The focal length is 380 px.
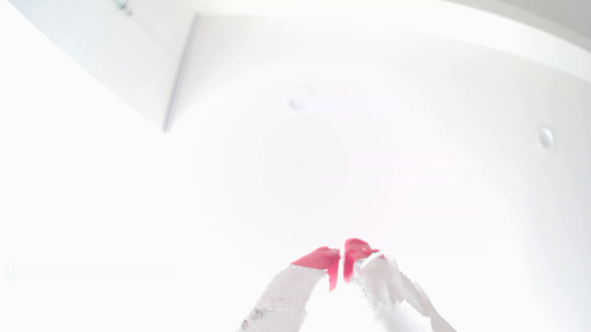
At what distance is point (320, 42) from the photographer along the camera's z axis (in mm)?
304

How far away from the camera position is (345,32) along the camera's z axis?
305 mm

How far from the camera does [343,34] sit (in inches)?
12.01

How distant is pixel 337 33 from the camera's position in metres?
0.305
